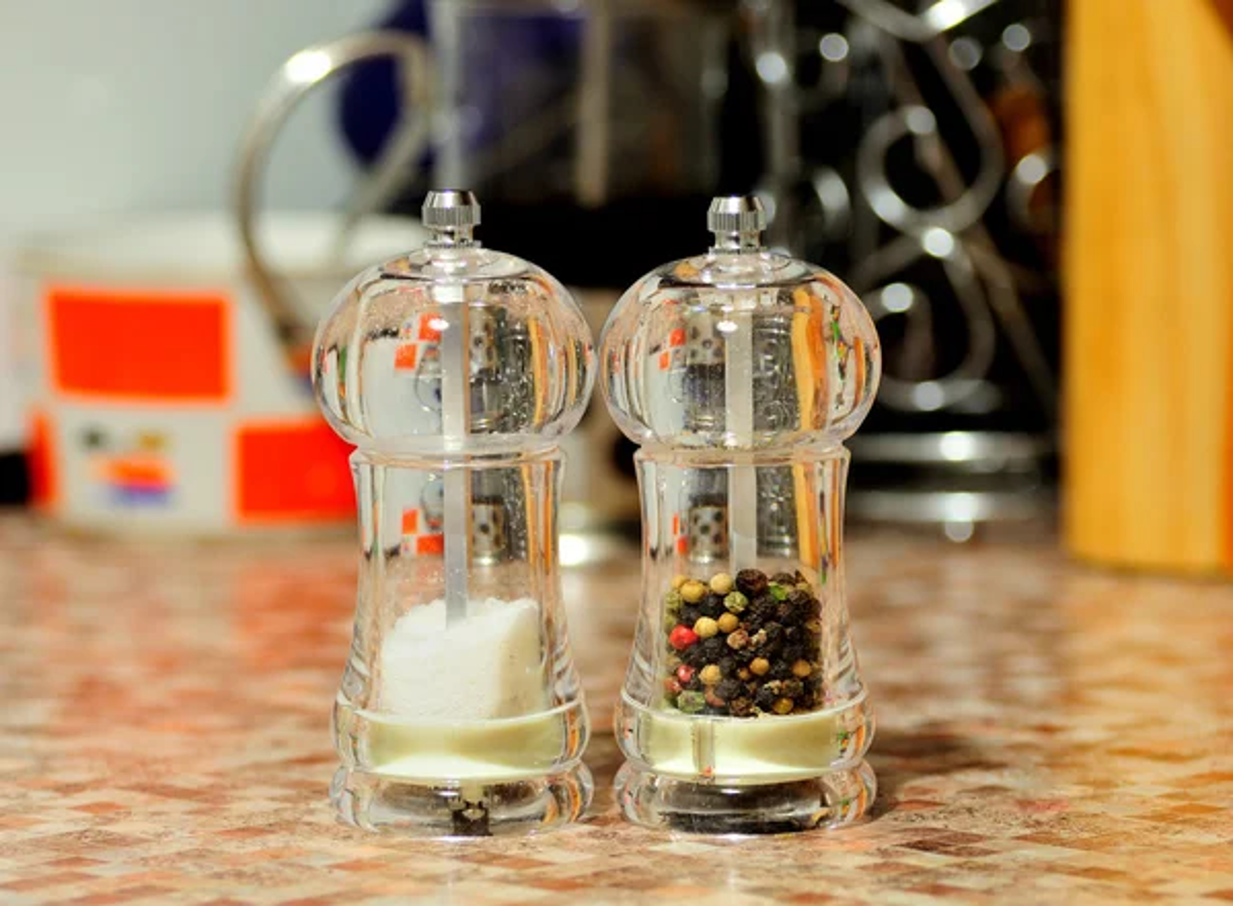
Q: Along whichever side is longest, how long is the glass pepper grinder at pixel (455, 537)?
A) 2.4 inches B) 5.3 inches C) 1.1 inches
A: B) 5.3 inches
